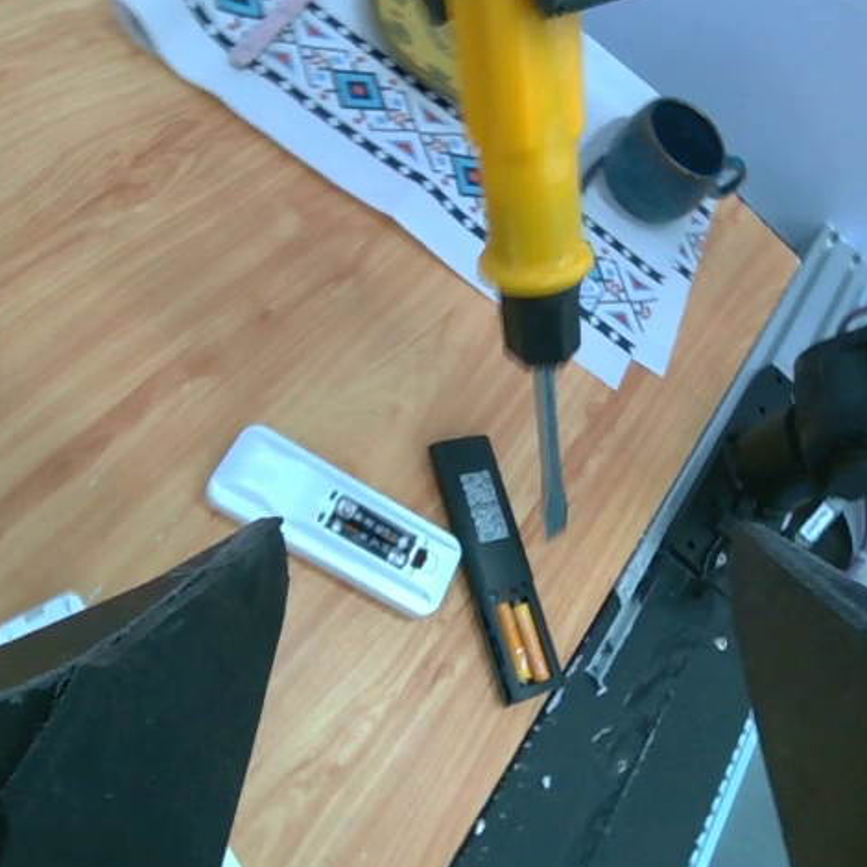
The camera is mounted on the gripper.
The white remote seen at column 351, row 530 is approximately 5 cm in width.
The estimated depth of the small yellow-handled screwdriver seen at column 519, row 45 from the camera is 10 cm.
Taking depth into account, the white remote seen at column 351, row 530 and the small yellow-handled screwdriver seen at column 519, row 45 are 33 cm apart.
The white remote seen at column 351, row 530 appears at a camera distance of 41 cm.
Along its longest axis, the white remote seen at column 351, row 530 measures 13 cm.
